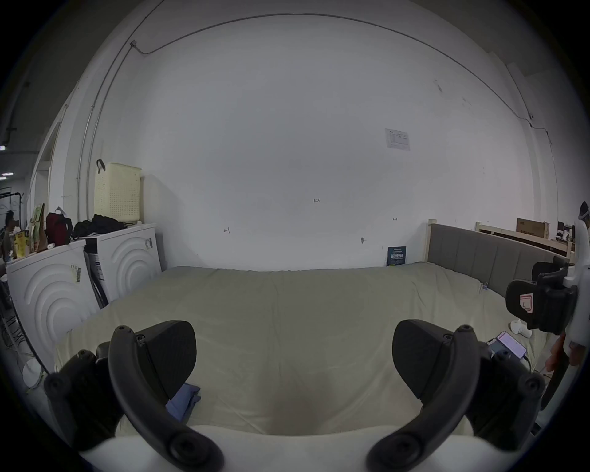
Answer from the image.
(1) What's the straight distance from the point at 249,259 over to the point at 422,188? I need it in inches. Round it. Digits only.
Solution: 59
(2) What's the straight distance from the point at 173,108 over to the point at 328,379? I need it in inches. Round it. Digits only.
Solution: 82
(3) What's the straight distance from the point at 285,129 over to the point at 433,297? I need it in inches. Round it. Digits only.
Solution: 54
(4) How far from the camera would you say the point at 328,379 is? I need it in inches. Round it. Digits only.
Solution: 14
